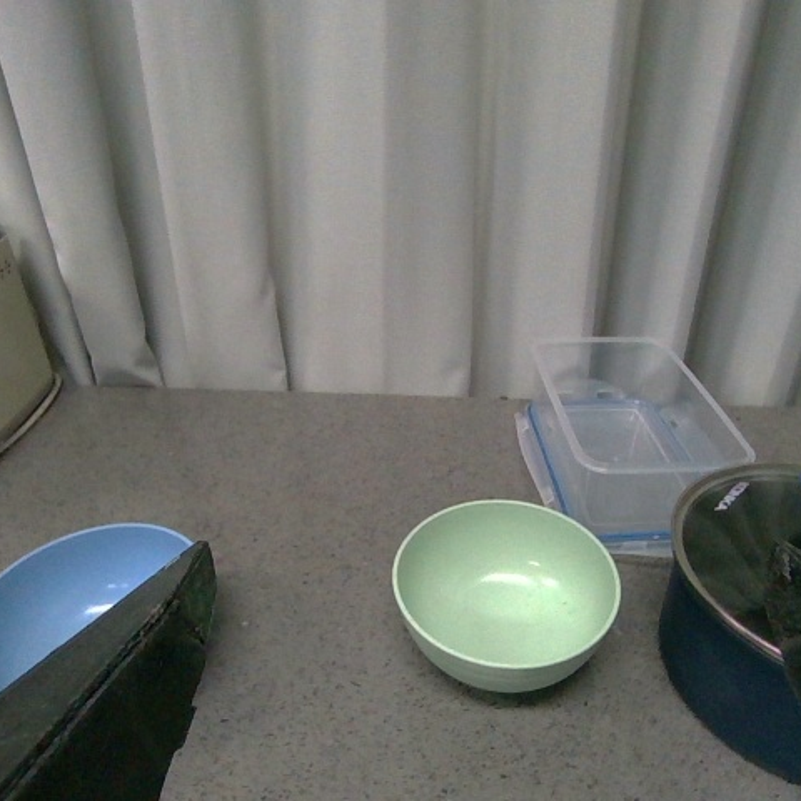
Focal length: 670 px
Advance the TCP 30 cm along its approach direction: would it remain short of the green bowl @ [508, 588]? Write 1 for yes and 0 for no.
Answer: 0
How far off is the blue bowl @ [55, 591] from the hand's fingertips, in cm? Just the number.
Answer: 41.2
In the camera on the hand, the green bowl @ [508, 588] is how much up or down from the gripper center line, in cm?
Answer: down 25.7
